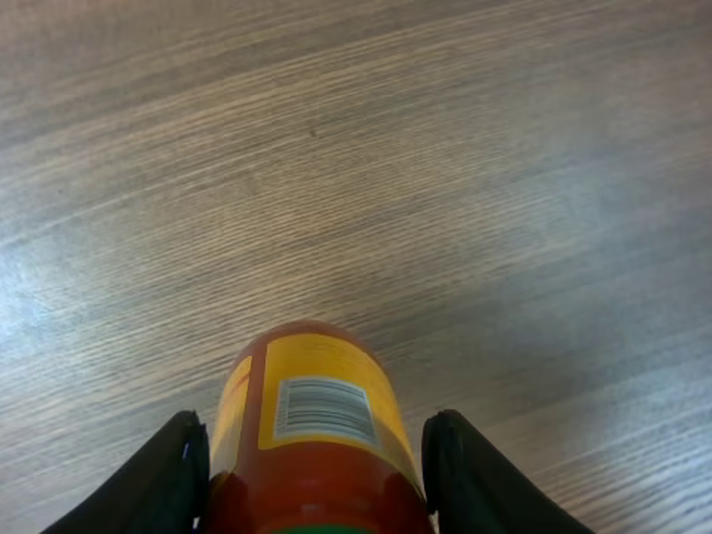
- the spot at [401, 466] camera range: 10 centimetres.
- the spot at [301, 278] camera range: 27 centimetres.
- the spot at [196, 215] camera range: 26 centimetres.
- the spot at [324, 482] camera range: 8 centimetres.
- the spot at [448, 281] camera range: 28 centimetres.
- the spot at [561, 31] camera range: 29 centimetres.
